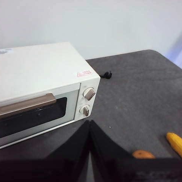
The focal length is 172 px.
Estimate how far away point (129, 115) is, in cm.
66.9
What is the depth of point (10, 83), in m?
0.400
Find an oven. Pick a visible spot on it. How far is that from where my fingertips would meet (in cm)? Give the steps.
Where the fingertips would meet: at (90, 132), depth ~ 12.3 cm
Oven: at (22, 84), depth ~ 40.5 cm
Forward = object depth - fingertip depth = 40.5 - 12.3 = 28.2 cm
Right of the fingertips ~ -15.8 cm
Down from the fingertips ~ -4.7 cm
Distance = sqrt(forward**2 + right**2 + down**2) = sqrt(28.2**2 + (-15.8)**2 + (-4.7)**2) = 32.7 cm
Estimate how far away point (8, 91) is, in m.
0.380
